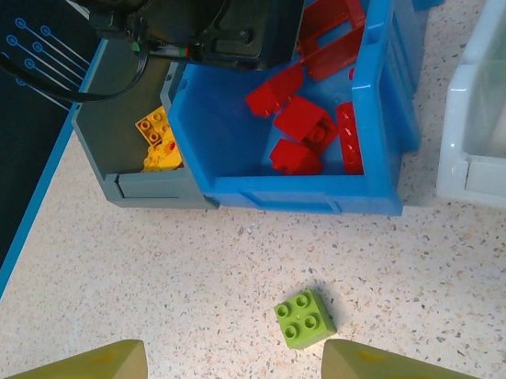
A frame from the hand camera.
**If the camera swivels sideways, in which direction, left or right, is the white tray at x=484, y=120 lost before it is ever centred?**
Left.

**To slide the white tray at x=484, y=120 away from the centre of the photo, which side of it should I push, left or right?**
Left.

